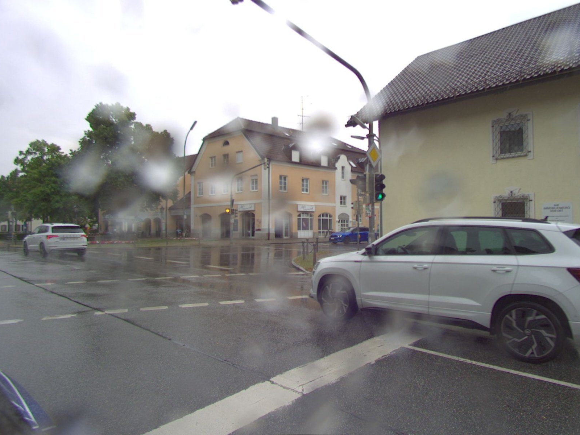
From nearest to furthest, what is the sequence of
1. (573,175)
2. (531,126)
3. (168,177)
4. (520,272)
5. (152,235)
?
1. (520,272)
2. (573,175)
3. (531,126)
4. (168,177)
5. (152,235)

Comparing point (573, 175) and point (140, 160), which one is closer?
point (573, 175)

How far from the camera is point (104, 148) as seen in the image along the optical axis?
3521cm

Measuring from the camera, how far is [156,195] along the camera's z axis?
36750 mm

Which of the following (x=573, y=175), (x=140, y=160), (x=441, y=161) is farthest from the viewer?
(x=140, y=160)

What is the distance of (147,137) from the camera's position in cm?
3600

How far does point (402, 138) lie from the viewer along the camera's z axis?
1538 cm

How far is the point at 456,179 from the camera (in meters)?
13.8

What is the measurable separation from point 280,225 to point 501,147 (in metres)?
31.5

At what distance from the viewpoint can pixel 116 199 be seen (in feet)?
113

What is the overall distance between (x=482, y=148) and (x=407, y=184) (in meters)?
3.19

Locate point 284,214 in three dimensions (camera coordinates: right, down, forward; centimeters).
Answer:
(-57, -33, 3907)

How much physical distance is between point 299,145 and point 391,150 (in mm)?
27908

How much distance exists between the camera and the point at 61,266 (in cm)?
1383

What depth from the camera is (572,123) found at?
36.7 feet

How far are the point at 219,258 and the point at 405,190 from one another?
96.7 feet

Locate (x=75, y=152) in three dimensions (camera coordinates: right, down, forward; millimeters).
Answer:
(-21453, -6310, 37175)

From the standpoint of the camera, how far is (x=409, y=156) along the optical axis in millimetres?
15157

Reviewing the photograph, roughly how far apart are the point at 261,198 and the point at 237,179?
4.36 m

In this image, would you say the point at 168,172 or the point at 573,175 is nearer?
the point at 573,175

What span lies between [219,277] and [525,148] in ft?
110

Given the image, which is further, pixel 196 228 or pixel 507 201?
pixel 196 228

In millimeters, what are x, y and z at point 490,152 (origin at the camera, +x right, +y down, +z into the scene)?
(7342, -2308, 12904)
